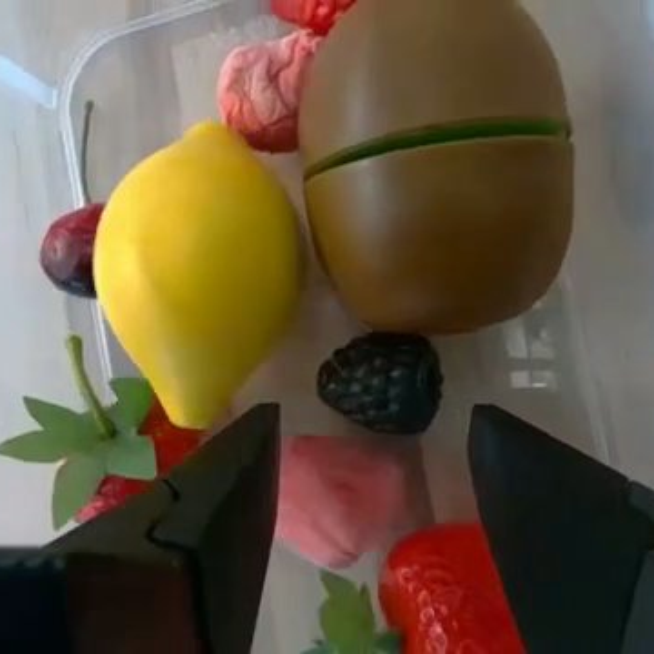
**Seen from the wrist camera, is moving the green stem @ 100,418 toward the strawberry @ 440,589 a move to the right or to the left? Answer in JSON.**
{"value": "right"}

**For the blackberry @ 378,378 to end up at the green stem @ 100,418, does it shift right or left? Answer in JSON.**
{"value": "left"}

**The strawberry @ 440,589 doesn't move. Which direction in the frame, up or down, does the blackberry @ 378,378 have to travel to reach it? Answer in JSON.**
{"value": "down"}

